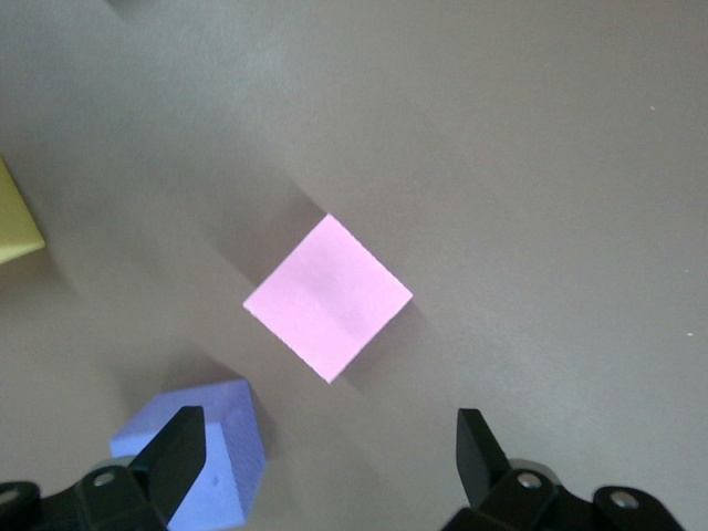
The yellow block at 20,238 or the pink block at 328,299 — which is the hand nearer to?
the pink block
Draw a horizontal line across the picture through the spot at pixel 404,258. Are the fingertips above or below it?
below
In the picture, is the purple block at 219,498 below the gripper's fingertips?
yes
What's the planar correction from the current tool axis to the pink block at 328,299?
4 mm left; 43 mm up
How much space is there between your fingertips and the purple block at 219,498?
104 mm
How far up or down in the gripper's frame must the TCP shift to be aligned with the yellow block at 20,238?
73 mm up
